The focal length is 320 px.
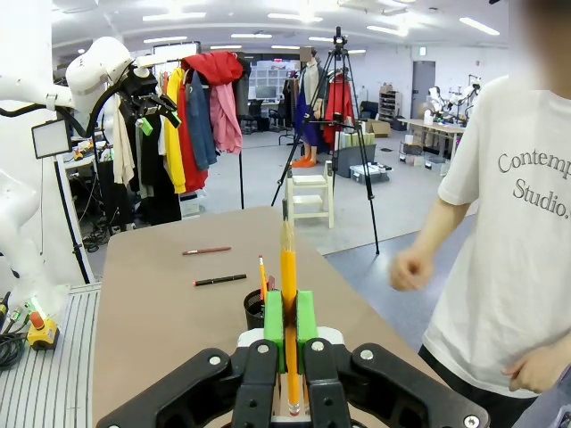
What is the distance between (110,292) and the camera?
730mm

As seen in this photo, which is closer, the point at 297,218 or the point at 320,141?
the point at 297,218

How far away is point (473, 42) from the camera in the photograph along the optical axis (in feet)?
16.534

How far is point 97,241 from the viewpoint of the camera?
2711 millimetres

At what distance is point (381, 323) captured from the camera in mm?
639

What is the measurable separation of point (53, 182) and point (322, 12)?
195.79 inches

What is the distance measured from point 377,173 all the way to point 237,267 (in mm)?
3785

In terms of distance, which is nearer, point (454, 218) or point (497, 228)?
point (497, 228)

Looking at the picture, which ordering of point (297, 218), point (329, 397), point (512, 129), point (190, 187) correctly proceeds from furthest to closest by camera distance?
point (297, 218) → point (190, 187) → point (512, 129) → point (329, 397)

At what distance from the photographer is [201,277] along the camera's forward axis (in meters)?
0.800

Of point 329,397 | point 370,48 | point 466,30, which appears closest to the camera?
point 329,397

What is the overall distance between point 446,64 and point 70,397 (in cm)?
725.6

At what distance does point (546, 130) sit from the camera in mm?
362

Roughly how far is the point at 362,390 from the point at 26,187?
3.367 feet

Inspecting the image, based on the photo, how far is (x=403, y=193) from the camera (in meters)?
3.896

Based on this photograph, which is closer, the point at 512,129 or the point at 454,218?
the point at 512,129

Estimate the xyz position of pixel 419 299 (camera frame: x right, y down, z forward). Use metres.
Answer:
(0.931, 0.533, 2.079)

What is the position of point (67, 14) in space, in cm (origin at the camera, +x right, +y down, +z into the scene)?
(-305.3, -290.7, 306.9)

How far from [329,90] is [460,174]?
415.2cm

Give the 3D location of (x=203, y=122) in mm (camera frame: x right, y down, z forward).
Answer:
(-526, -642, 1967)

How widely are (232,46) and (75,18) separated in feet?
10.760

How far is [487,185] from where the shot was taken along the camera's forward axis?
1.654 ft

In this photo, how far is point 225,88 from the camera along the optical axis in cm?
200.2
